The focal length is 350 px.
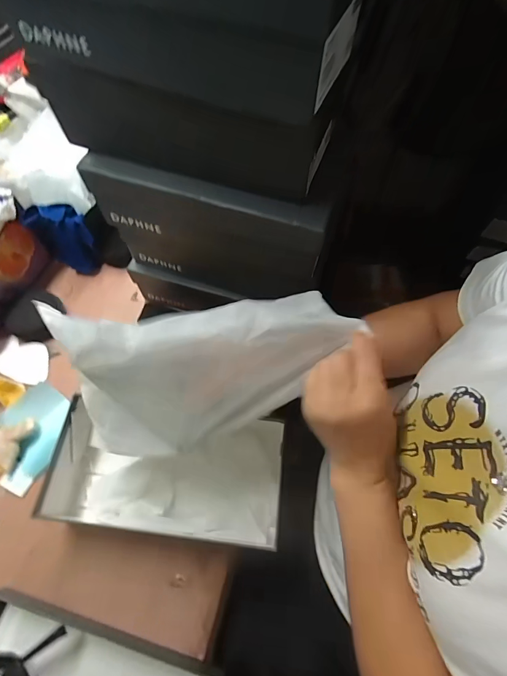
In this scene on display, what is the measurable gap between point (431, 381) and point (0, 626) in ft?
1.831

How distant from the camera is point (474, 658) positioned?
0.685 ft

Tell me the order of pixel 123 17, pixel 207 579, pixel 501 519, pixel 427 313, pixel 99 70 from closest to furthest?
1. pixel 501 519
2. pixel 123 17
3. pixel 99 70
4. pixel 427 313
5. pixel 207 579

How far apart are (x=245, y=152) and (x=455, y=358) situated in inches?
10.58

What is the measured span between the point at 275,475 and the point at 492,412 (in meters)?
0.324

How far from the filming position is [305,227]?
36.9 cm

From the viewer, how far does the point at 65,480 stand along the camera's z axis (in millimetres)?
480

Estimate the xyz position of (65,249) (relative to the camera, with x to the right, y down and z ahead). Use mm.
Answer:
(-331, -155, 620)

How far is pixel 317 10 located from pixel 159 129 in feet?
0.582

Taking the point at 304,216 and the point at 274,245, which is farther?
the point at 274,245

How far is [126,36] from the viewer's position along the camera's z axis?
0.275 meters

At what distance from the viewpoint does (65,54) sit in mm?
315

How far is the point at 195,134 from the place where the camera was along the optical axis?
335 millimetres

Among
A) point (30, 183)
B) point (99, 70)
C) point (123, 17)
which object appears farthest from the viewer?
point (30, 183)

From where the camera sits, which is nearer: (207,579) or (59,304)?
(207,579)

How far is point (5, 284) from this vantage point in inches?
23.40

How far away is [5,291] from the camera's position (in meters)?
0.598

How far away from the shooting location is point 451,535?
0.773ft

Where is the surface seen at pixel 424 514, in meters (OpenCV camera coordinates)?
(0.128, 0.132, 0.264)

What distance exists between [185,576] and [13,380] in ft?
1.324

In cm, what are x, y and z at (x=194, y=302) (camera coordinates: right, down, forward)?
(-10.0, -6.0, 59.1)

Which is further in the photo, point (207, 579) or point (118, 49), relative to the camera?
point (207, 579)

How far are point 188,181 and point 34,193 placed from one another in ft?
1.245
